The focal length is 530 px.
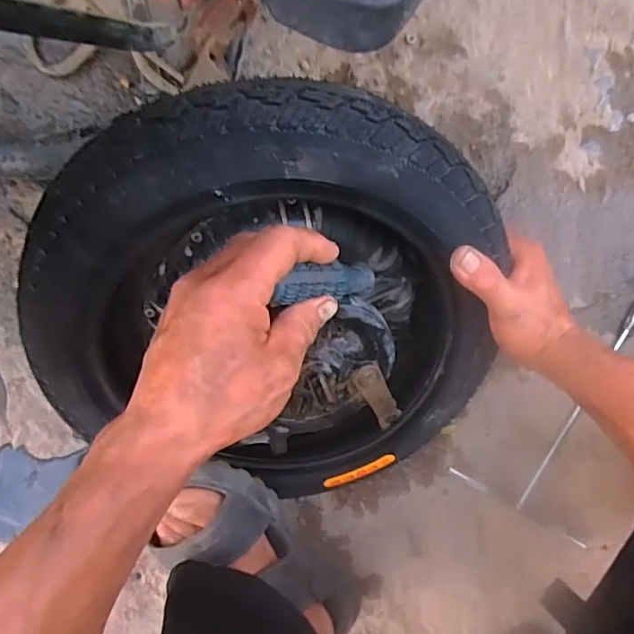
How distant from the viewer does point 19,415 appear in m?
0.555

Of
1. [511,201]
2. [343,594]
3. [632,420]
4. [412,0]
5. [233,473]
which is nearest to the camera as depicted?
[412,0]

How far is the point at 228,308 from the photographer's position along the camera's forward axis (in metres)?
0.268

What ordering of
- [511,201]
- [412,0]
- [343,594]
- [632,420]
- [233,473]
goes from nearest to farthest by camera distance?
[412,0], [632,420], [233,473], [343,594], [511,201]

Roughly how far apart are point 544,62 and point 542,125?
0.213 feet

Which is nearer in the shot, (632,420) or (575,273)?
(632,420)

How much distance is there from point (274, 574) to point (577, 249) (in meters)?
0.460

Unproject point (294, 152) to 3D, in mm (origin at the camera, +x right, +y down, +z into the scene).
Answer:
(-11, -90, 311)

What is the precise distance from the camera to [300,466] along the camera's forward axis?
0.473 metres

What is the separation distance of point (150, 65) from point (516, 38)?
14.59 inches

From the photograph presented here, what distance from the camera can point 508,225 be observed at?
0.569 metres

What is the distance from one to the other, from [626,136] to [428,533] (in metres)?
0.495

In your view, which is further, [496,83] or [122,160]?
[496,83]

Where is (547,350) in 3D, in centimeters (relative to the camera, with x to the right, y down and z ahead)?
(17.2, 2.5, 38.1)

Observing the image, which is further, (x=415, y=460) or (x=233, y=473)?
(x=415, y=460)

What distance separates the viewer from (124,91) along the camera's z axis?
1.837ft

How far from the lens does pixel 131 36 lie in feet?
0.925

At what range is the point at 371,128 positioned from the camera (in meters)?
0.316

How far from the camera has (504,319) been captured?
1.238ft

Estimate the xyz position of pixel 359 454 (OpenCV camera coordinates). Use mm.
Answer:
(40, 127, 478)

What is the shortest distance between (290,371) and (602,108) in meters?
0.512

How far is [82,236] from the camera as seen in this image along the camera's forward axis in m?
0.327

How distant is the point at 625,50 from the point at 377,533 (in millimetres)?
597
